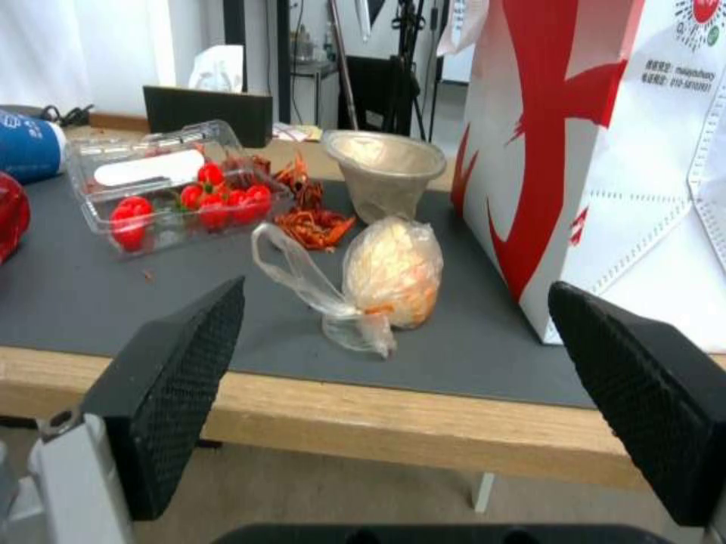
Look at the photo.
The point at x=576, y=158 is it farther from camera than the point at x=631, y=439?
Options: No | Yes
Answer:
Yes
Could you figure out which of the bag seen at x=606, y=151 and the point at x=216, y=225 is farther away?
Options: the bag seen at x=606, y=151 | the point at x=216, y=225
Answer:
the point at x=216, y=225
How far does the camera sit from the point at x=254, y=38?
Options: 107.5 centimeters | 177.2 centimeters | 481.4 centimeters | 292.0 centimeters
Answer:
107.5 centimeters
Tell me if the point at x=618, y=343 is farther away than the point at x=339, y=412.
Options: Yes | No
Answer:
No
